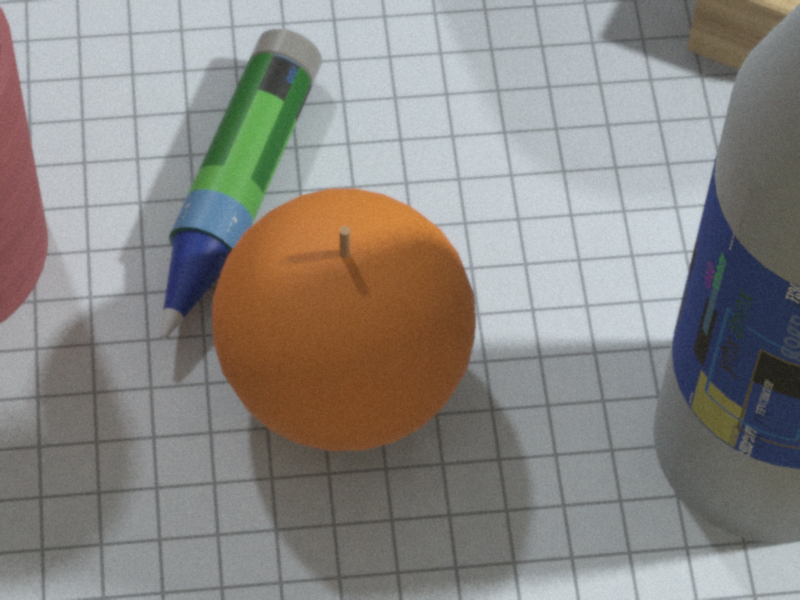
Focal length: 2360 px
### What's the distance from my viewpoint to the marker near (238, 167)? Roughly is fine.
63 cm.

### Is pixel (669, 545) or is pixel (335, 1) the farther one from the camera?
Pixel (335, 1).

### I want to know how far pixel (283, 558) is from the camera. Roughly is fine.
59 cm.

